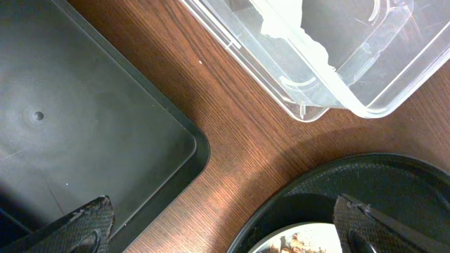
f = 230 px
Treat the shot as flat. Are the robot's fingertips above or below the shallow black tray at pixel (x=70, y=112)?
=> Below.
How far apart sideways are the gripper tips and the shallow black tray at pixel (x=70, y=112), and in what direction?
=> Left by 14.2 centimetres.
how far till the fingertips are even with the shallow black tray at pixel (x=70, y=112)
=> 12.1 centimetres.
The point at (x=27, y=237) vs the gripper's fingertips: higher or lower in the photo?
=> Lower.
